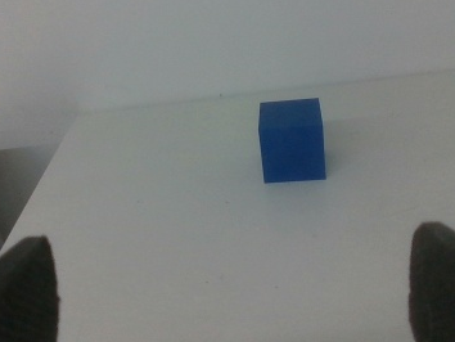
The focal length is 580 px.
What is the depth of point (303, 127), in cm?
44.8
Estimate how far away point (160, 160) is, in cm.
55.2
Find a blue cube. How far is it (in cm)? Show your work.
Position in the image: (292, 149)
Opposite edges: (289, 100), (294, 181)
Size in pixels = √((294 − 289)² + (181 − 100)²) = 81 px
Actual size ≈ 6.7 cm
Depth = focal length × actual size / size in pixels = 580 × 6.7 / 81 = 48.0 cm
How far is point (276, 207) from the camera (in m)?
0.452
